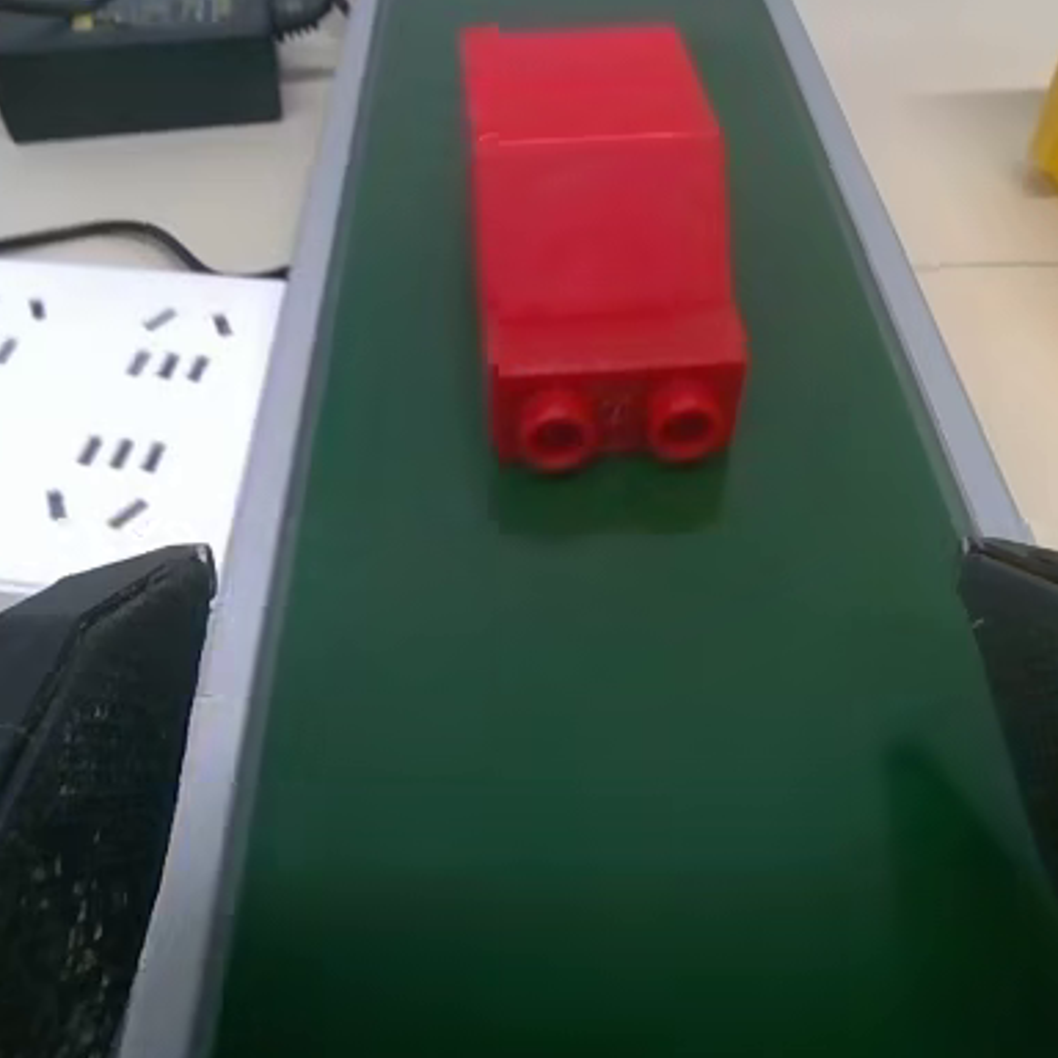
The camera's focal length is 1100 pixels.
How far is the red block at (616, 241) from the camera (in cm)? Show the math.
Physical size ≈ 3.1 cm
Opposite edges: (477, 253), (729, 233)
Apparent size = sqrt((729 - 477)^2 + (253 - 233)^2) = 253 px
Distance = focal length * physical size / apparent size = 1100 * 3.1 / 253 = 13.5 cm
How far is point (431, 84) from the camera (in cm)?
19.6
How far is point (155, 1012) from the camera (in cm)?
8.6
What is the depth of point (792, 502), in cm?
12.8
